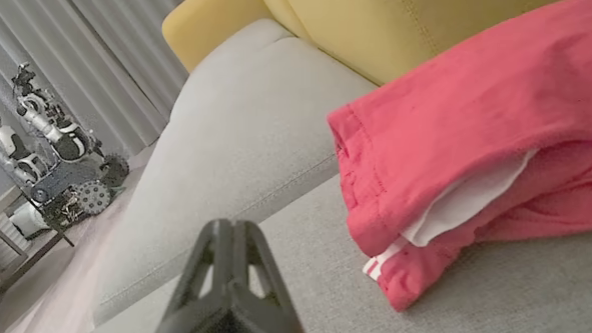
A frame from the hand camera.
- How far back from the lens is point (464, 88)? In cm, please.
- About 28.4 centimetres.
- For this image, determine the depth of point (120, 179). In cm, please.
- 314.2 centimetres from the camera.
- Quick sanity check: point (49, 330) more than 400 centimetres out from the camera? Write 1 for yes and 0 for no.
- 0
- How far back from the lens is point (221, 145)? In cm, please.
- It's roughly 85.5 centimetres from the lens.
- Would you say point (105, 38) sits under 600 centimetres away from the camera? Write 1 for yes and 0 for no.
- 1
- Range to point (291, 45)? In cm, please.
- I'd estimate 140.5 centimetres.
